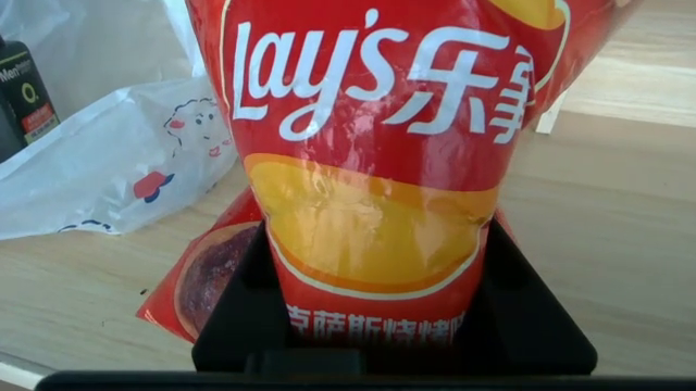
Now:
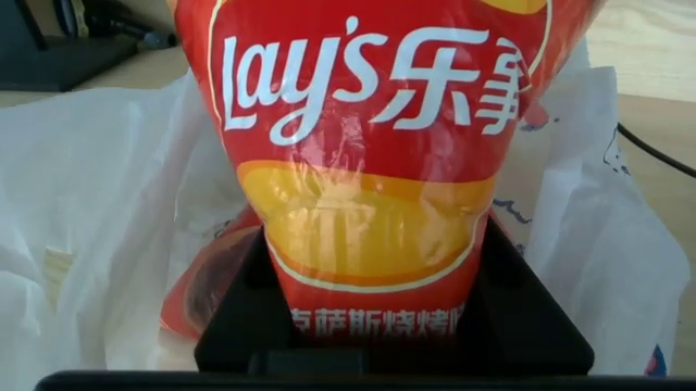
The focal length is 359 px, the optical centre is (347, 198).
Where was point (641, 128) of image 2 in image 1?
hidden
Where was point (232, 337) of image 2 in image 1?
on the gripper
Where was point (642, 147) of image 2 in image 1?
hidden
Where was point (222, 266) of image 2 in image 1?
on the gripper
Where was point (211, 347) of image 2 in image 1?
on the gripper
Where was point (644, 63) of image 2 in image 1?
hidden
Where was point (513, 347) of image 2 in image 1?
on the gripper
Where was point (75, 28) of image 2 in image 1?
out of view
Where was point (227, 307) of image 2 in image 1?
on the gripper
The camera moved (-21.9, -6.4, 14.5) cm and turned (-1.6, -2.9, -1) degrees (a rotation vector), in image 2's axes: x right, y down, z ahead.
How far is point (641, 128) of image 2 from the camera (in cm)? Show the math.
Match in image 1: hidden, so can't triangulate
Estimated depth ≈ 29.9 cm
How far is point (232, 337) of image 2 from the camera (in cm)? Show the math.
Match in image 1: it moves with the camera, so can't triangulate
Estimated depth ≈ 6.9 cm
